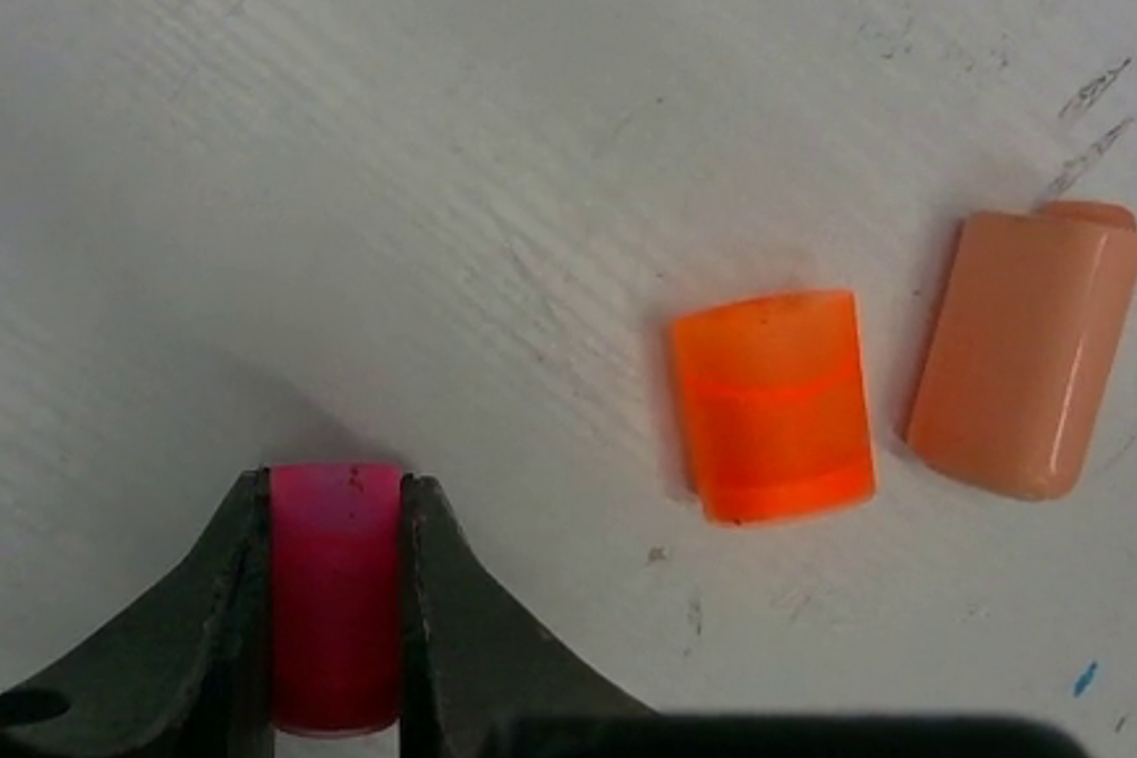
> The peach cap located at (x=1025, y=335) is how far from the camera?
5.6 inches
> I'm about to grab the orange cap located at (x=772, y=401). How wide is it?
1.0 inches
